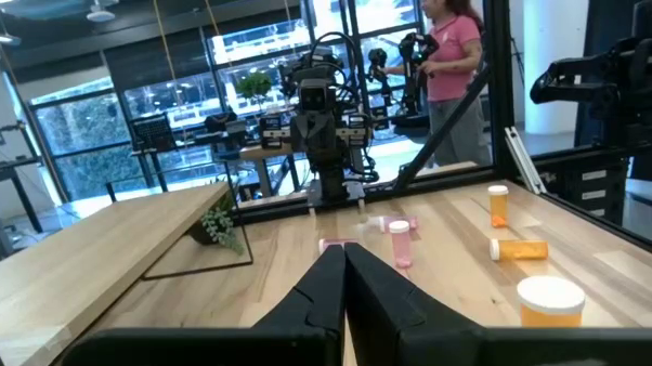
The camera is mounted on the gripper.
[request] If I tell you to grab whichever is farther left in the image, which do you take, the pink bottle seen at x=400, y=227 or the white cap seen at x=551, y=296?
[reply] The pink bottle
[request] A sideways reach starts at the white cap seen at x=551, y=296 and ends at the pink bottle seen at x=400, y=227. Which image direction is that, right or left?
[reply] Left
[request] If your eyes travel down the frame, which of the white cap seen at x=551, y=296 or the pink bottle seen at x=400, y=227 is the final one they meet?
[reply] The white cap
